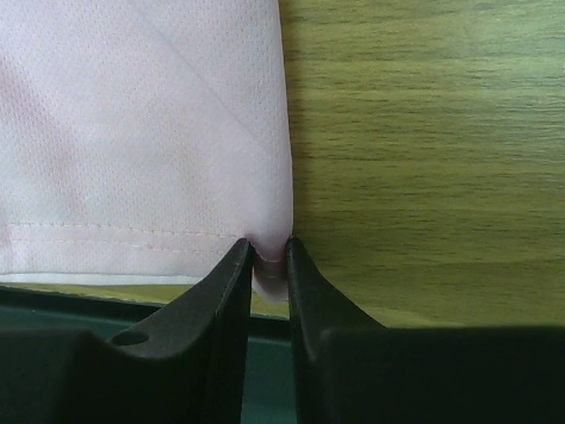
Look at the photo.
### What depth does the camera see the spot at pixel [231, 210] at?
Roughly 14.5 centimetres

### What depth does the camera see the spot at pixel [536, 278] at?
Roughly 14.0 centimetres

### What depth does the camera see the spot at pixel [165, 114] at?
Roughly 13.2 centimetres

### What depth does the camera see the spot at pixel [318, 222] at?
Roughly 14.5 centimetres

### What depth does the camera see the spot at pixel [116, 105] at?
Roughly 13.2 centimetres

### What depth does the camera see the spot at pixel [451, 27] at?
Roughly 10.6 centimetres

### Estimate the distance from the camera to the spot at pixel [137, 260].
Roughly 15.9 centimetres

